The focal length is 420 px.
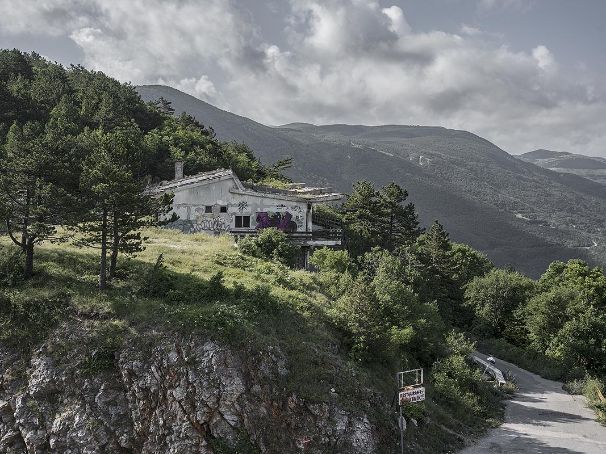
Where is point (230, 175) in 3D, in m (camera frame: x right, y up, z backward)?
(-6.07, 4.36, -35.42)

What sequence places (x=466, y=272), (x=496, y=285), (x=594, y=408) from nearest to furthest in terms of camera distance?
(x=594, y=408) < (x=496, y=285) < (x=466, y=272)

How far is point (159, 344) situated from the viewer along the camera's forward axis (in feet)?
52.6

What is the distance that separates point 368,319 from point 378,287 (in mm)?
6675

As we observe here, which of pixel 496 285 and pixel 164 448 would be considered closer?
pixel 164 448

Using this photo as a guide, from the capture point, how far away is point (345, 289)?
24.8m

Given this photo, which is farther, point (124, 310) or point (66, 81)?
point (66, 81)

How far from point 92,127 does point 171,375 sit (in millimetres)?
46957

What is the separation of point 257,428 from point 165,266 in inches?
455

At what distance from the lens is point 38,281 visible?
19552 millimetres

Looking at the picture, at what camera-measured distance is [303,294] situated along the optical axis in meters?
22.6

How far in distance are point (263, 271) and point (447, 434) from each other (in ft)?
42.1

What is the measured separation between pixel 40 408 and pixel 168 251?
40.2 ft

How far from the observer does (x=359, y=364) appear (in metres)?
18.5

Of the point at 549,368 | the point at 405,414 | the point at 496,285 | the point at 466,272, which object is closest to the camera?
the point at 405,414

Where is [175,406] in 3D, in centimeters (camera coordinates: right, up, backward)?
(-457, -640, -1499)

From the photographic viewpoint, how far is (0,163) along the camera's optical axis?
794 inches

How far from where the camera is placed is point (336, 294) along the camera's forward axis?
24.6m

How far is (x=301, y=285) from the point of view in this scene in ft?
79.6

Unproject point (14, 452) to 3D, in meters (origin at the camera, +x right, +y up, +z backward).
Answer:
(-10.91, -8.52, -15.73)

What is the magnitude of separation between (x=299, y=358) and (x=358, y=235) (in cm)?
3102

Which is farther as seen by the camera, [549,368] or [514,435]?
[549,368]

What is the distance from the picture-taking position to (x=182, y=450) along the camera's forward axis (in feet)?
46.7
